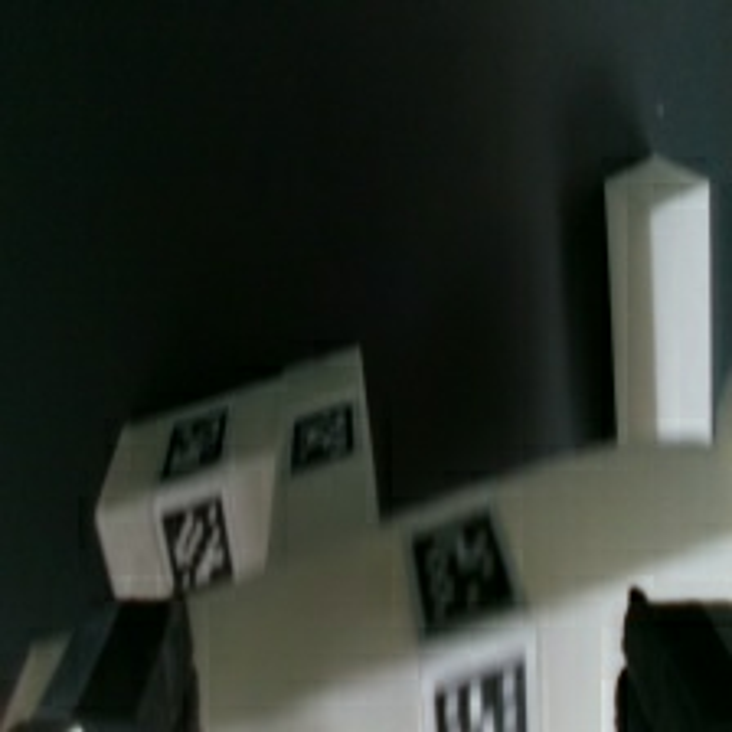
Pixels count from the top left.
1. Say the depth of point (442,635). In mm, please.
I'd say 109 mm.
2. i need the depth for point (96,501)
In mm, please.
That's 200 mm.
3. What is the distance between the camera and point (178,374) (mm)?
Estimated at 193 mm.
4. What distance is point (4,191) from the camera at (mm)?
Estimated at 174 mm.
